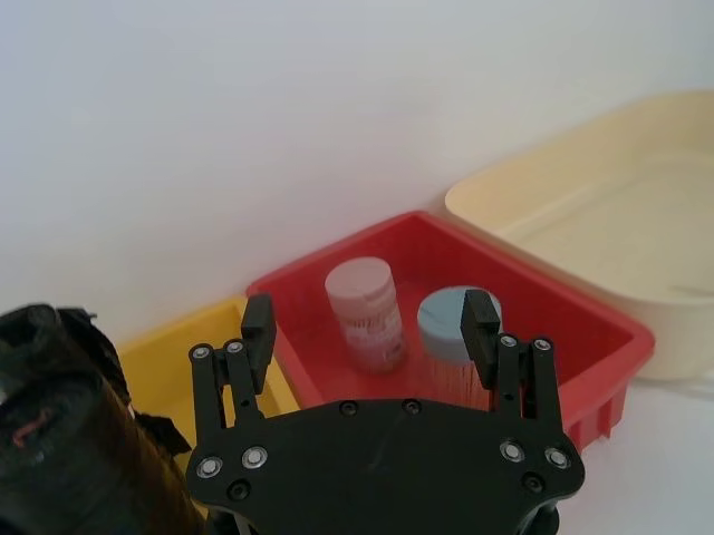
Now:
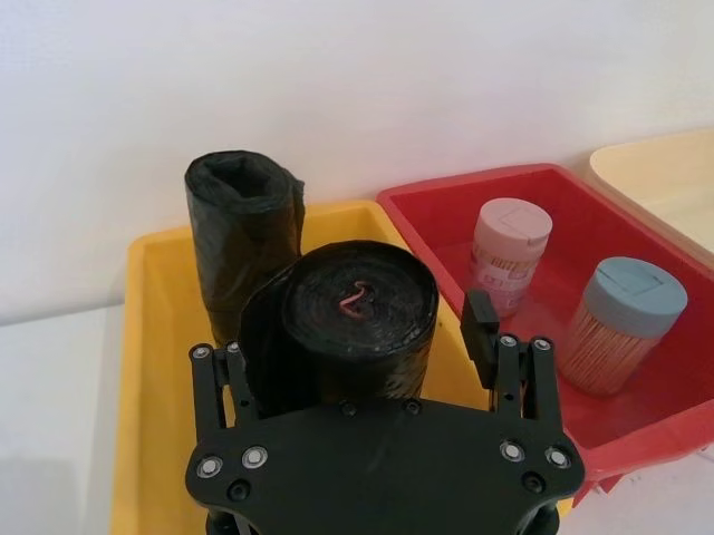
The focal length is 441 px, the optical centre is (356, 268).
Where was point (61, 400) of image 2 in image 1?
out of view
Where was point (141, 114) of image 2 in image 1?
out of view
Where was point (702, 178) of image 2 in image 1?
[579, 179]
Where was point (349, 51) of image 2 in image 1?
[159, 182]
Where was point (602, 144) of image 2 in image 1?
[459, 179]
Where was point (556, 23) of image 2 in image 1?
[352, 101]
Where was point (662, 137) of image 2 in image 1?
[517, 157]
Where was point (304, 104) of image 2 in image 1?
[133, 235]
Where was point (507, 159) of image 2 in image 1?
[364, 221]
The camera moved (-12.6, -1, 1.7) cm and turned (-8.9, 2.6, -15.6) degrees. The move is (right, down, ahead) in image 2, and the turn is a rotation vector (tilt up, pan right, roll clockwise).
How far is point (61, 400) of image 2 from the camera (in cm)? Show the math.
In image 1: out of view, so can't triangulate
Depth ~ 27.4 cm
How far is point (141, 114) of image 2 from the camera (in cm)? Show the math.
In image 1: out of view, so can't triangulate
Depth ~ 25.3 cm
